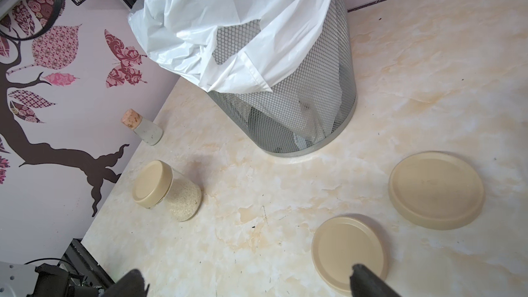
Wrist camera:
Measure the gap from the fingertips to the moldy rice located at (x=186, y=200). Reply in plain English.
Right now, the moldy rice located at (x=186, y=200) is 0.345 metres from the gripper tips.
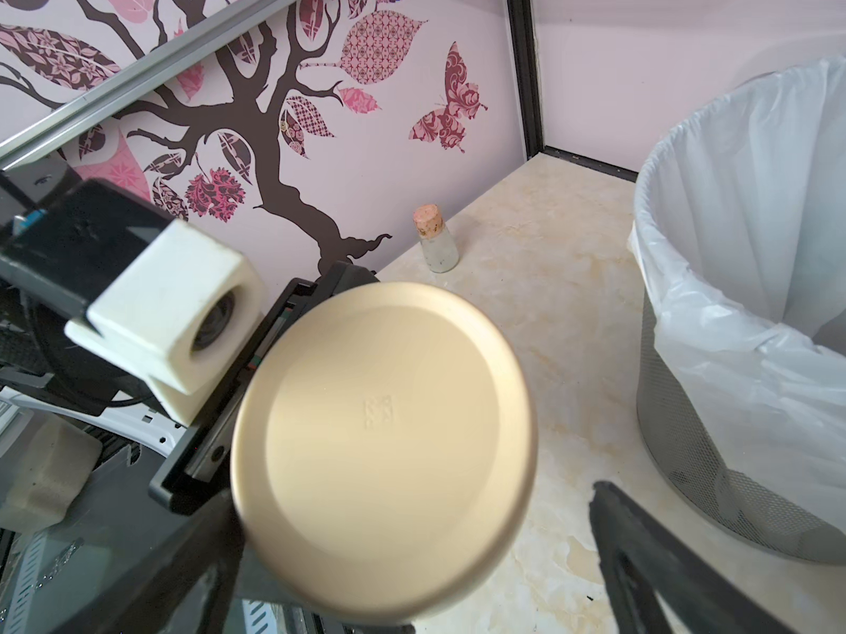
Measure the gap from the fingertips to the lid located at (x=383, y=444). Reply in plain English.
Right now, the lid located at (x=383, y=444) is 0.020 metres from the gripper tips.
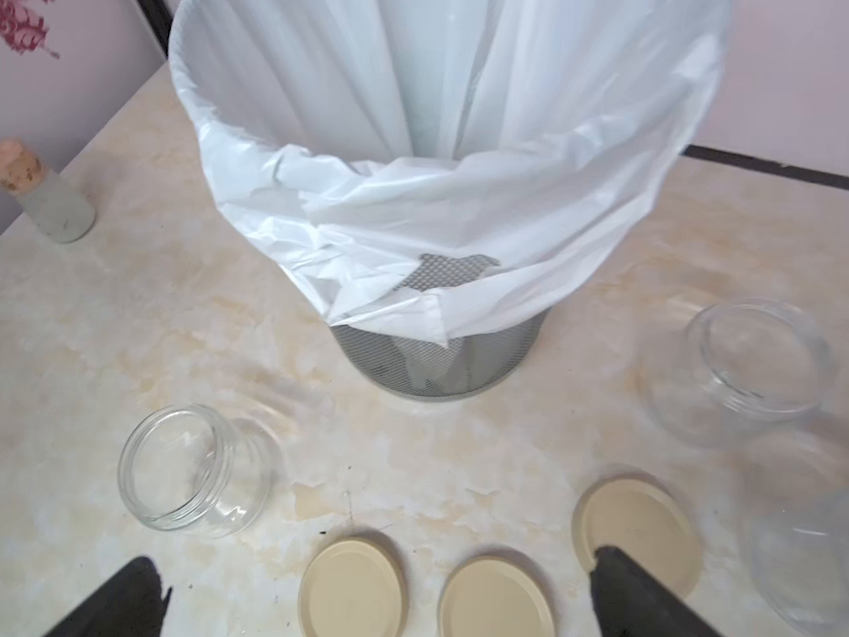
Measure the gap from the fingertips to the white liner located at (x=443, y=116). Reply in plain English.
Right now, the white liner located at (x=443, y=116) is 0.356 metres from the gripper tips.
